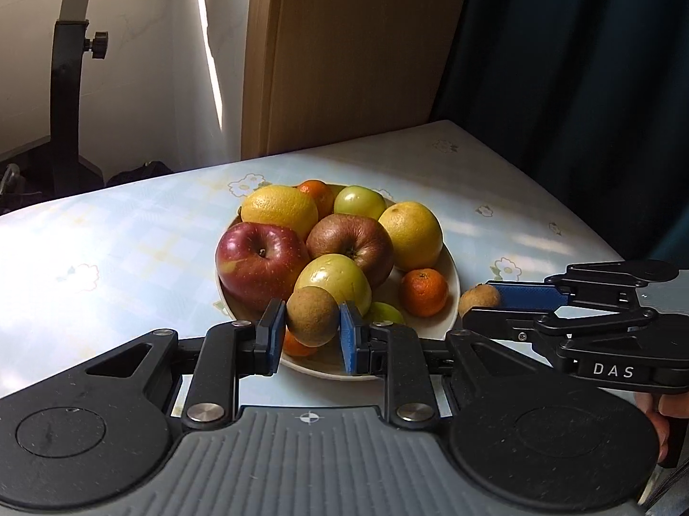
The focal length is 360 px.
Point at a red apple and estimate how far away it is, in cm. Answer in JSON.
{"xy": [259, 258], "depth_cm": 22.7}
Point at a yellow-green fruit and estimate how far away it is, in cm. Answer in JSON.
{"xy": [336, 273], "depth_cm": 20.2}
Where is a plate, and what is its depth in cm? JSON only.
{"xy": [326, 363], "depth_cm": 22.0}
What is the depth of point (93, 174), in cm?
68.4
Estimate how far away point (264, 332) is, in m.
0.108
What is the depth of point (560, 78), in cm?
42.6
